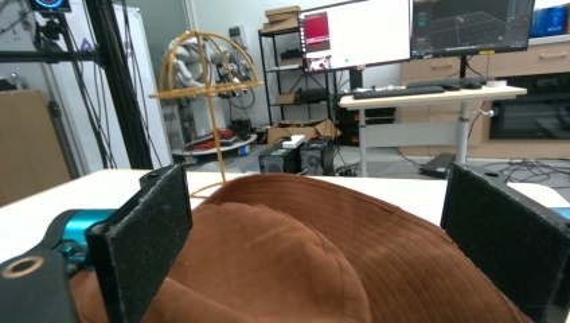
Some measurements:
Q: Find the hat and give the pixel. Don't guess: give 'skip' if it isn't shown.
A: x=289, y=241
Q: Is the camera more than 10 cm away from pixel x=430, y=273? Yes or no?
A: Yes
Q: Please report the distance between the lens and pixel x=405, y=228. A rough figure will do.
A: About 26 cm
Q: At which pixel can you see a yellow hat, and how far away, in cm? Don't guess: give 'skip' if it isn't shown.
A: skip
